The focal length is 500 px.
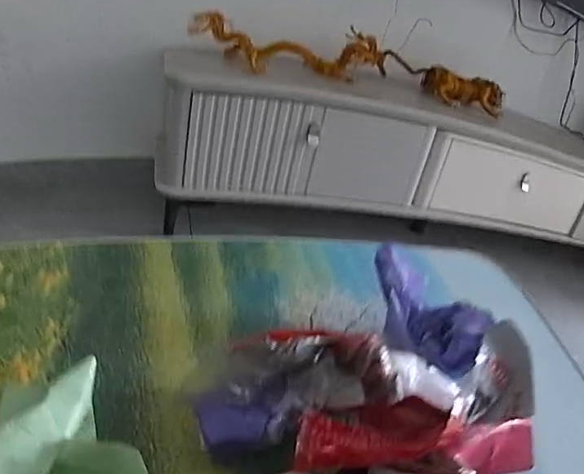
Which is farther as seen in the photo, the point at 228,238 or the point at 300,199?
the point at 300,199

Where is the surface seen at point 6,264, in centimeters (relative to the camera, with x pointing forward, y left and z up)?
(29.9, 18.9, -0.9)

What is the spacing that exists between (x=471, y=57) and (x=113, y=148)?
3.464 ft

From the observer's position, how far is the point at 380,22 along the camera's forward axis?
1.265 m

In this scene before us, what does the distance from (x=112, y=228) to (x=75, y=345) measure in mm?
991

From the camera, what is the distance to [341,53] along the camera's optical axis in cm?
126.2

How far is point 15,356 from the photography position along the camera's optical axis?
9.28 inches

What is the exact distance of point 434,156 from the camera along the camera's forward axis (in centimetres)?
121.6

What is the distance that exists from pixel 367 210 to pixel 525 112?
74.0 cm

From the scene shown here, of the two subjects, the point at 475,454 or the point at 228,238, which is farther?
the point at 228,238

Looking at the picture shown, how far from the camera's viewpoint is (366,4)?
4.029ft

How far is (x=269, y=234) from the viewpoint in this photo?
4.213ft

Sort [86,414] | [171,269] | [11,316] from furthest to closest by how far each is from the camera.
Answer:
[171,269]
[11,316]
[86,414]

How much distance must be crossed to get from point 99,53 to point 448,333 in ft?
3.888

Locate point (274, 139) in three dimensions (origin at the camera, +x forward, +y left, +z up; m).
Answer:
(1.104, 0.035, 0.218)

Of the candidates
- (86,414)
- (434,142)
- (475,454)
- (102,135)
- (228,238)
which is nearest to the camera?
(86,414)

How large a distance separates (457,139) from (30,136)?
110.9cm

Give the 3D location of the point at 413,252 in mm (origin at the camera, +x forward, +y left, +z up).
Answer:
(401, -98, -10)

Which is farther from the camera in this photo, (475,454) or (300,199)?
(300,199)

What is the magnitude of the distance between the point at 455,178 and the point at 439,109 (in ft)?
0.608

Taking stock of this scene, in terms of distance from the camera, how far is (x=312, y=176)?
1.173 m

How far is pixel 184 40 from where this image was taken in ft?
3.926

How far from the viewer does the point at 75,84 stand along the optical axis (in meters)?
1.195
